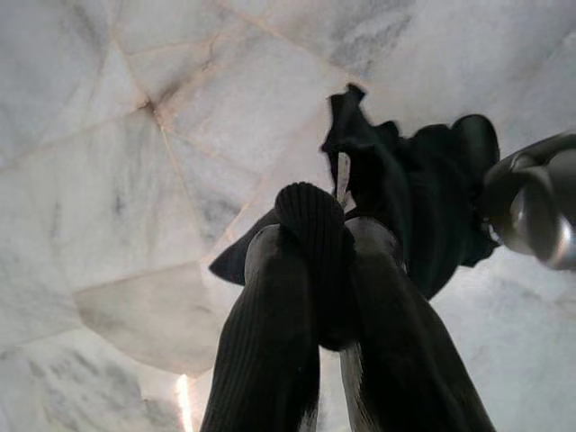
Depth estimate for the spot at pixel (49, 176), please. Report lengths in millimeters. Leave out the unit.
799

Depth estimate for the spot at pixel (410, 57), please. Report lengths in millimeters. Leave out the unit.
573

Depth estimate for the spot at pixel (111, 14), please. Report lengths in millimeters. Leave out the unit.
682

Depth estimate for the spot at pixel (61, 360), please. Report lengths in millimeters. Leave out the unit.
893

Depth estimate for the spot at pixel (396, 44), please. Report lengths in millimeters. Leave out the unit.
574

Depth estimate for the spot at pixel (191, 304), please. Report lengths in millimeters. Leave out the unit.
770

